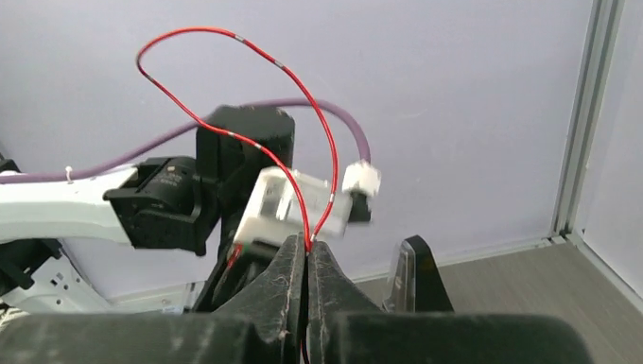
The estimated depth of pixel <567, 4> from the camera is 65.7 centimetres.
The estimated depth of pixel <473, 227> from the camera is 86.5 centimetres.
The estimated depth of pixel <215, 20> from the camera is 62.3 centimetres.
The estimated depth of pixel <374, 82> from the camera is 69.2 centimetres.
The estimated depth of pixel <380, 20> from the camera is 64.4 centimetres.
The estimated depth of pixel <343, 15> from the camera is 63.5 centimetres.
